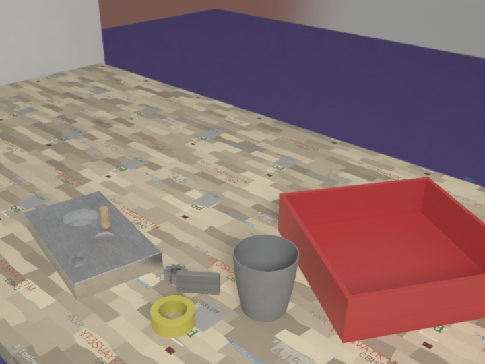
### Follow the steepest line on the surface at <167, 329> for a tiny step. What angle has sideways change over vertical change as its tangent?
0 deg

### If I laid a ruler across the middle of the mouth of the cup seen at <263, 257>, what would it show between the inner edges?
7.2cm

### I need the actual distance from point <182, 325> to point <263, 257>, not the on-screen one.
12.7cm

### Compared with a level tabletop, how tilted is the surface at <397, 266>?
0 deg

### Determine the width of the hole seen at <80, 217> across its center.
4.9cm

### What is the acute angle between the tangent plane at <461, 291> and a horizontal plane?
90 deg

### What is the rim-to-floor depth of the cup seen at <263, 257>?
7.1cm

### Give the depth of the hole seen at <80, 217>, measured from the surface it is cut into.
1.7cm

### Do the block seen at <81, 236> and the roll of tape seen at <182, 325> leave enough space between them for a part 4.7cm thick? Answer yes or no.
yes

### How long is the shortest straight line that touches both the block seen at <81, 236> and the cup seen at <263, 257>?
11.7cm

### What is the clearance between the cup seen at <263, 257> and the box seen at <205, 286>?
2.6cm

